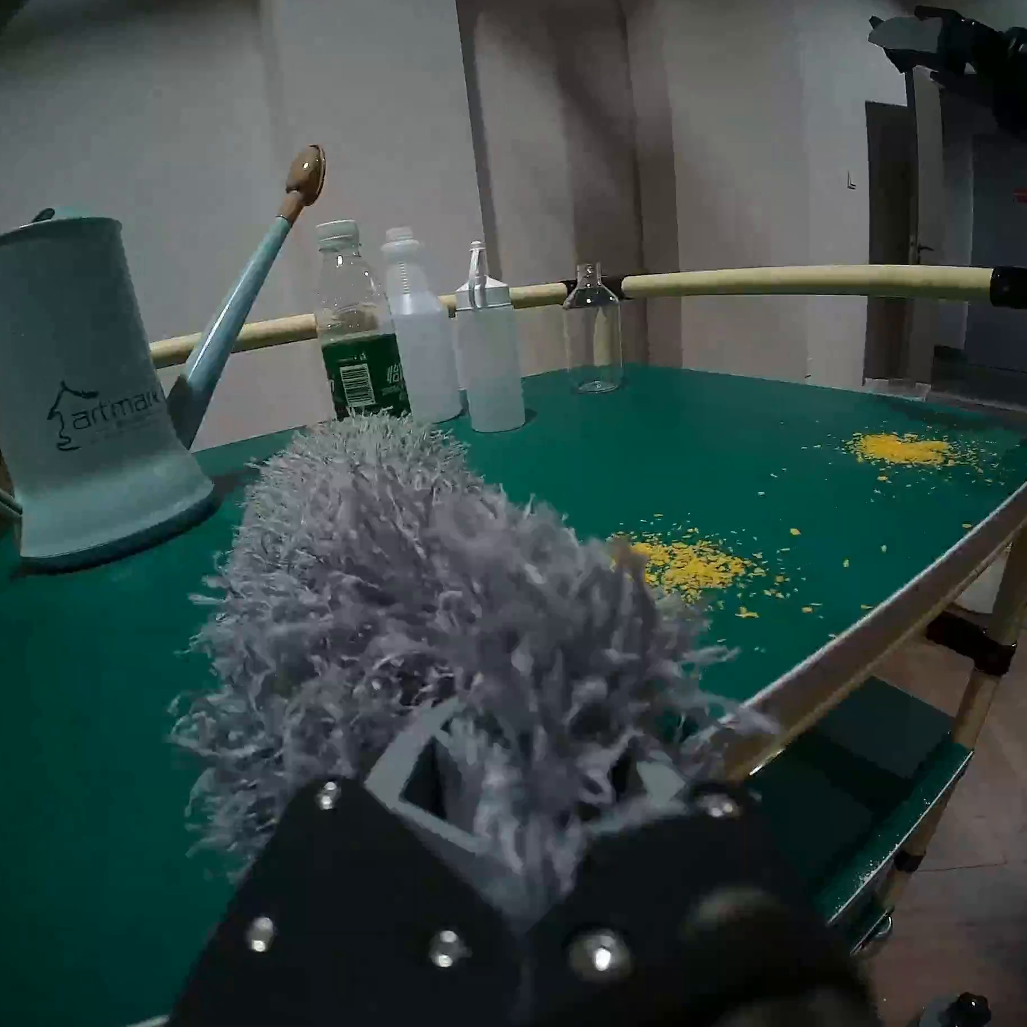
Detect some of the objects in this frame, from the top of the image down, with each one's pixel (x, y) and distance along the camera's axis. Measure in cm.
1. clear glass bottle: [591, 314]; 57.5 cm
2. white squeeze bottle: [422, 323]; 50.5 cm
3. clear glass bottle: [357, 338]; 40.3 cm
4. white squeeze bottle: [489, 366]; 46.9 cm
5. clear plastic container: [909, 389]; 181.2 cm
6. yellow crumb pile: [886, 447]; 35.6 cm
7. yellow crumb pile: [687, 569]; 23.7 cm

